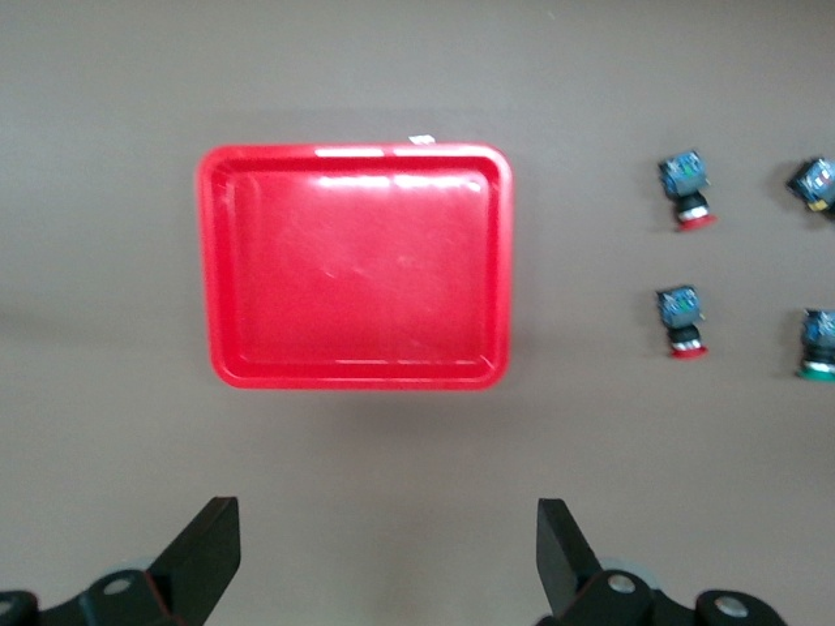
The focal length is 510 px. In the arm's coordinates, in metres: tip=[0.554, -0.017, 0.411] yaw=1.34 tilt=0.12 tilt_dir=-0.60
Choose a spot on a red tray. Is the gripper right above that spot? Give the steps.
Red tray: pixel (358, 260)
Spot straight below the gripper: (428, 301)
Gap right in the picture: about -0.077 m
Gap up in the picture: about 0.048 m
Picture right, in the arm's axes = (cos(yaw), sin(yaw)) = (cos(1.34), sin(1.34)) = (0.229, 0.973)
Picture up, in the arm's axes = (-sin(yaw), cos(yaw)) = (-0.973, 0.229)
Move = gap right * picture right + gap up * picture up = -0.077 * (0.229, 0.973) + 0.048 * (-0.973, 0.229) = (-0.064, -0.064) m
New position = tip + move = (0.554, -0.017) + (-0.064, -0.064) = (0.490, -0.081) m
Length of the move = sqrt((-0.064)^2 + (-0.064)^2) = 0.091 m
Lined up (within 0.02 m)? 0.091 >= 0.02, so no
